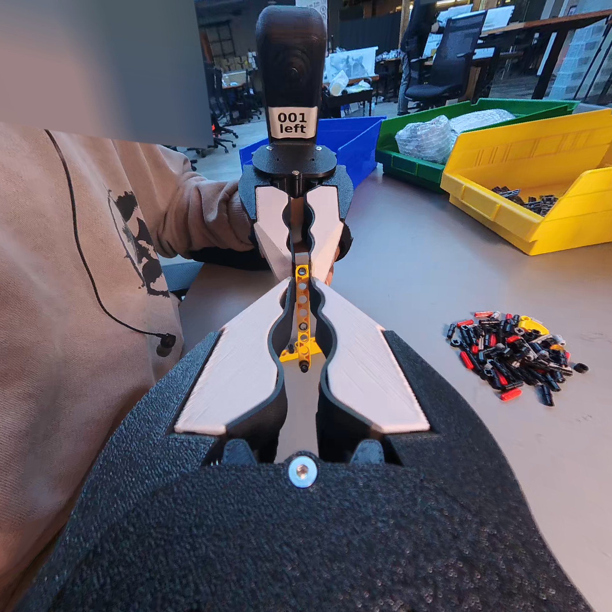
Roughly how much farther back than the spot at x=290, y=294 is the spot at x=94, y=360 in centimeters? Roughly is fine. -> 6
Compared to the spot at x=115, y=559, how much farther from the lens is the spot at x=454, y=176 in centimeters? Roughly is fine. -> 37
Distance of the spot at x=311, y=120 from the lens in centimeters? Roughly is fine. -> 21
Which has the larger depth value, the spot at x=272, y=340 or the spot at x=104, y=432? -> spot at x=104, y=432
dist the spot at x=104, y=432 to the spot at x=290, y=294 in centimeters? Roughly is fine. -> 18
